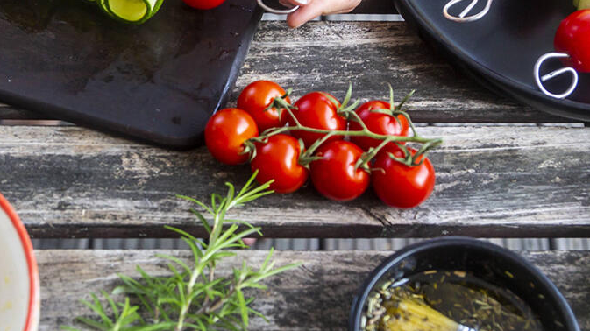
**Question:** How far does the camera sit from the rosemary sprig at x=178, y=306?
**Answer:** About 56.9 cm.

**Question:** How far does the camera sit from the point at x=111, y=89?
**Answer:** About 65.9 cm.

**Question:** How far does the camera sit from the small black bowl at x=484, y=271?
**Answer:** About 57.5 cm.

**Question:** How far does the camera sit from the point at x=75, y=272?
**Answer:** About 59.9 cm.

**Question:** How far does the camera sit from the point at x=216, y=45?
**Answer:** About 68.6 cm.

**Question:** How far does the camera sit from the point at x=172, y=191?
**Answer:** About 63.3 cm.

